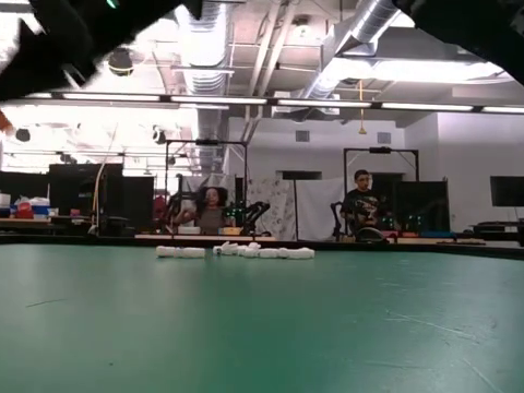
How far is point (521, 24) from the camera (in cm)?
34.5
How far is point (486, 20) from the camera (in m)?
0.350
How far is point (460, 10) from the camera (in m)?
0.356
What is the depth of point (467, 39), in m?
0.379
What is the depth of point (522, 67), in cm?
36.7
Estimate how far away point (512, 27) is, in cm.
34.5
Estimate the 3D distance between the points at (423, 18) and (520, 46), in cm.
9.5
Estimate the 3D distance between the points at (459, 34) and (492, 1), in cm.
4.8
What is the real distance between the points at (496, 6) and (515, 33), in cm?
3.7
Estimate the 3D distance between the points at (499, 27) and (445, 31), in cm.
4.7
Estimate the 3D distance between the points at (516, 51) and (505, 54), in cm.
1.0
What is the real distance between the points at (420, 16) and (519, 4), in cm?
8.3
